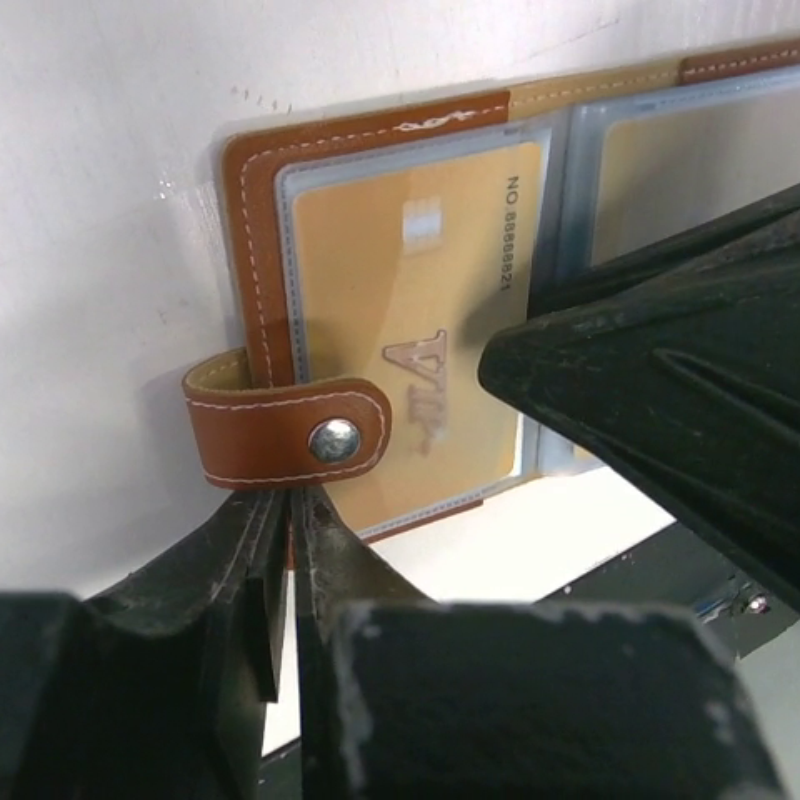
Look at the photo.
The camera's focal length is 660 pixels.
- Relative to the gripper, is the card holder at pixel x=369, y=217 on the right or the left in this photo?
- right
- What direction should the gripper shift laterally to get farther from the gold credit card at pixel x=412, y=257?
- left
